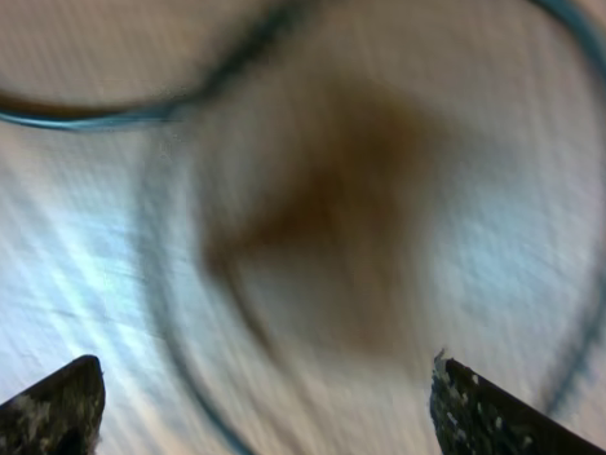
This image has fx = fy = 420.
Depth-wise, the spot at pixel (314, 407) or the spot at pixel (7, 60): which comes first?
The spot at pixel (7, 60)
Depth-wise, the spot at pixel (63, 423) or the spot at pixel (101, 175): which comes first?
The spot at pixel (63, 423)
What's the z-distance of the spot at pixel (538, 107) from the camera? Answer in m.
0.103 m
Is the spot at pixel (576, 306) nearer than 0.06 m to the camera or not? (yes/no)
No
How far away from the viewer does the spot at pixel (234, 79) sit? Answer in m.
0.104 m
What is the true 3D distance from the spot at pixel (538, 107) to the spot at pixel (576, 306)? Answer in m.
0.055 m
